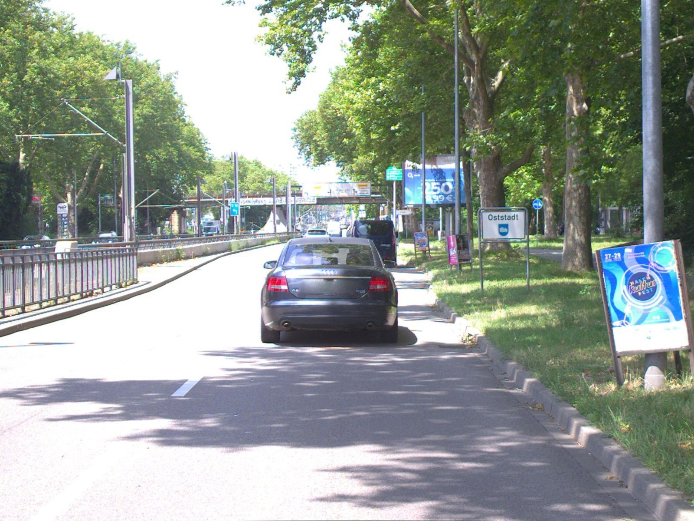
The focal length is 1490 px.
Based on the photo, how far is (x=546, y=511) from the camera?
7929mm

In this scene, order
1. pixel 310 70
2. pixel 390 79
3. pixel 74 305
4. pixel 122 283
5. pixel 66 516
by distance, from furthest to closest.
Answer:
1. pixel 390 79
2. pixel 310 70
3. pixel 122 283
4. pixel 74 305
5. pixel 66 516

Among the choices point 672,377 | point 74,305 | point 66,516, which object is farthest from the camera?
point 74,305

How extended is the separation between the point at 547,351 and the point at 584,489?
6.72 metres

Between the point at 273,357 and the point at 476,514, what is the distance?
933 centimetres

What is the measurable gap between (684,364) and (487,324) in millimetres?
8414

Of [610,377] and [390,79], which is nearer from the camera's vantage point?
[610,377]

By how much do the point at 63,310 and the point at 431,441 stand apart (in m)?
14.5

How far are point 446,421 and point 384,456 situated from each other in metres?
1.75

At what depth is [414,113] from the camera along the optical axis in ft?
233

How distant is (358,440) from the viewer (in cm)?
1047

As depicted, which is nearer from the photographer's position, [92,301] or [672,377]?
[672,377]

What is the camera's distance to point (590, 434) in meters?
10.6

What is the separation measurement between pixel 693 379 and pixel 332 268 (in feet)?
24.7

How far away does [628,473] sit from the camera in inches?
358

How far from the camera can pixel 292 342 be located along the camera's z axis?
19100mm

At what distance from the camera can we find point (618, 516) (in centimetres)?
777

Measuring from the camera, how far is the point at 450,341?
1954 centimetres

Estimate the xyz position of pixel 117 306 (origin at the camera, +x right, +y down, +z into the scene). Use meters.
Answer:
(-4.13, 0.83, 26.81)

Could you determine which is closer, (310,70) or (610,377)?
(610,377)

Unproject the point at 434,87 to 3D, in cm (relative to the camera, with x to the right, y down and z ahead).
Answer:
(364, -713, 6186)

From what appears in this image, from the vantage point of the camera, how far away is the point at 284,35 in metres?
53.1

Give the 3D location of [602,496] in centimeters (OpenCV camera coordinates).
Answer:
(145, 133, 845)
